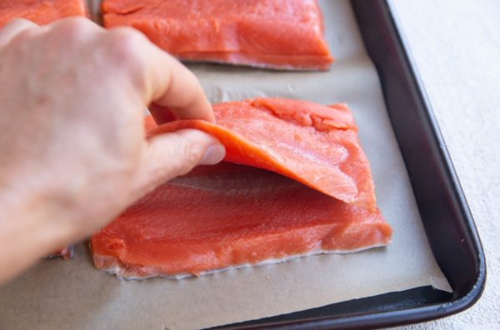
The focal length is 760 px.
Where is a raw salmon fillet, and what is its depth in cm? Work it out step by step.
Position in the image: (251, 196)
Edges: (93, 253), (363, 156)
Apparent size = √((363 − 93)² + (253 − 156)²) = 287 px
Actual size ≈ 13.5 cm
Depth = focal length × actual size ÷ apparent size = 760 × 13.5 ÷ 287 = 35.7 cm
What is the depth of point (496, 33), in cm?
47.6
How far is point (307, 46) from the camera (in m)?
0.44
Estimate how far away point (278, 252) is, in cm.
35.6
